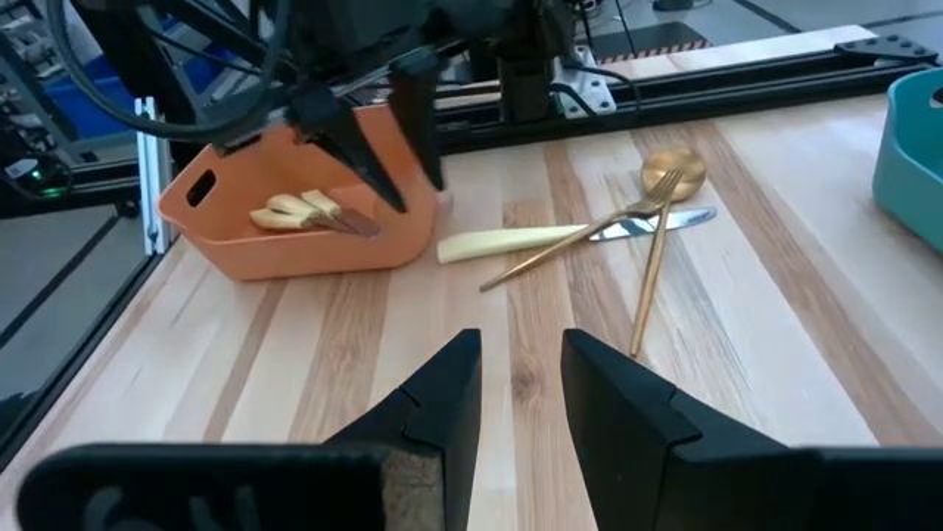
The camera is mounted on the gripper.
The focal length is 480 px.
Does nudging the knife handle near column 466, row 245 on its left side, as the camera sees it, move it closer or farther, relative to the gold fork near column 656, row 198? Answer: Closer
Suppose a hand presses on the camera-view right side of the spoon near column 679, row 160 and shoves it sideways; will the spoon near column 679, row 160 go away from the gripper or toward the gripper? Answer: Toward the gripper
If you stood in front of the camera facing into its lens, which hand would be on the side of the gold fork near column 656, row 198: left or right? Answer: Left
If the image is turned a quarter turn counterclockwise, does the spoon near column 679, row 160 end up higher or lower than the knife handle near column 466, row 245? Answer: Higher
